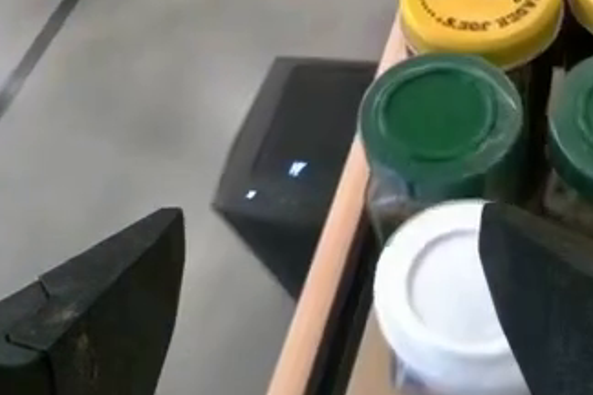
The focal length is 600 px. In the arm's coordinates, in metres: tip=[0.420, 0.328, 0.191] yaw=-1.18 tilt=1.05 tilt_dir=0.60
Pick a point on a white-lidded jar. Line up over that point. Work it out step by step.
White-lidded jar: at (458, 381)
Going straight down, the gripper lands at: (378, 296)
Gap right in the image ≈ 0.014 m
Gap up in the image ≈ -0.018 m
Image right, in the arm's axes = (cos(yaw), sin(yaw)) = (cos(-1.18), sin(-1.18)) = (0.381, -0.925)
Image up, in the arm's axes = (-sin(yaw), cos(yaw)) = (0.925, 0.381)
Move = gap right × image right + gap up × image up = 0.014 × (0.381, -0.925) + (-0.018) × (0.925, 0.381) = (-0.011, -0.020) m
Goal = tip + move = (0.420, 0.328) + (-0.011, -0.020) = (0.409, 0.308) m
Distance to move = √((-0.011)² + (-0.020)²) = 0.023 m
Lined up to begin with (within 0.02 m)? 0.023 ≥ 0.02, so no
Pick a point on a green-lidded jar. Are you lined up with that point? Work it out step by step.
Green-lidded jar: at (443, 103)
Going straight down, the gripper lands at: (378, 296)
Gap right in the image ≈ 0.023 m
Gap up in the image ≈ 0.051 m
Image right, in the arm's axes = (cos(yaw), sin(yaw)) = (cos(-1.18), sin(-1.18)) = (0.381, -0.925)
Image up, in the arm's axes = (-sin(yaw), cos(yaw)) = (0.925, 0.381)
Move = gap right × image right + gap up × image up = 0.023 × (0.381, -0.925) + 0.051 × (0.925, 0.381) = (0.056, -0.002) m
Goal = tip + move = (0.420, 0.328) + (0.056, -0.002) = (0.476, 0.326) m
Distance to move = √(0.056² + (-0.002)²) = 0.056 m
Lined up (within 0.02 m)? 0.056 ≥ 0.02, so no
